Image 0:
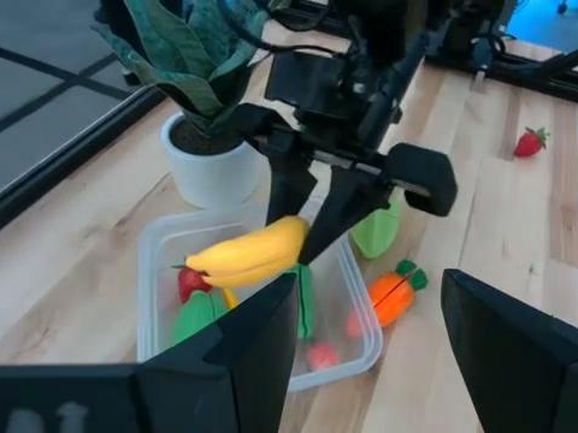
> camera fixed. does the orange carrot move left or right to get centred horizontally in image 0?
left
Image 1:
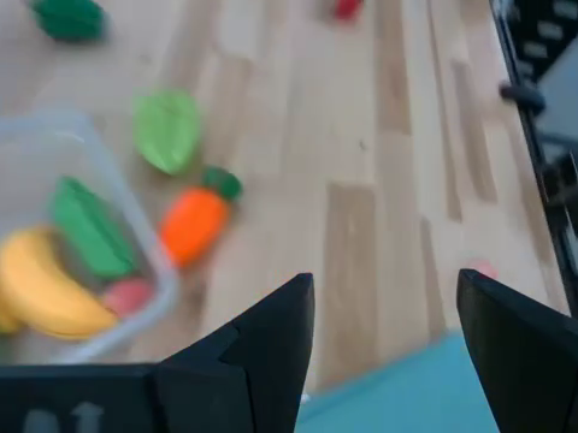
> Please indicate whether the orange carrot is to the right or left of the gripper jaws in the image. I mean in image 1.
left
